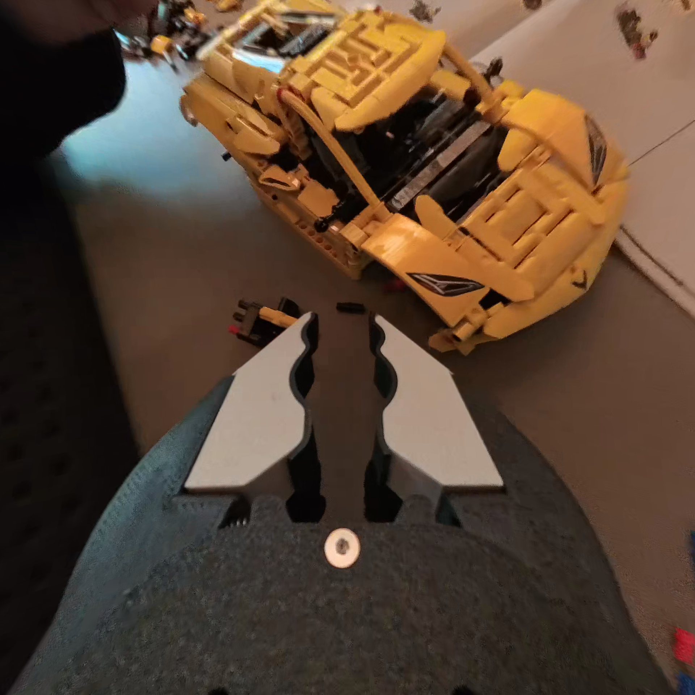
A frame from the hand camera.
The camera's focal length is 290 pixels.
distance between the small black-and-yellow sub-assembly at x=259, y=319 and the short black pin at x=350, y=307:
2.1 in
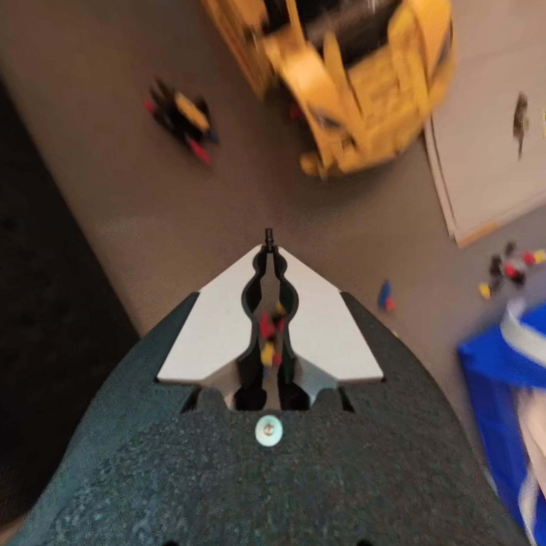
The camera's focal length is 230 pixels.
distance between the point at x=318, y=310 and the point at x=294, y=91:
5.2 in
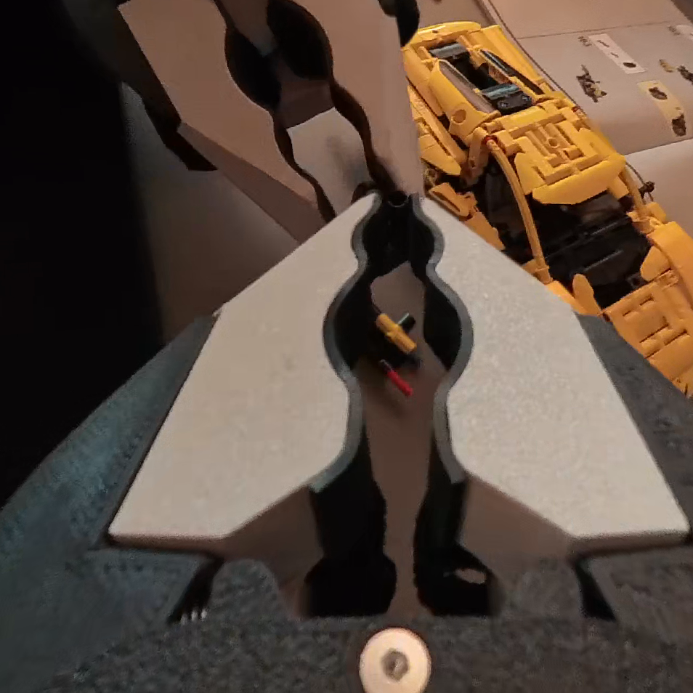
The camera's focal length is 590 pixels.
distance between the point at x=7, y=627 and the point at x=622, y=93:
17.6 in
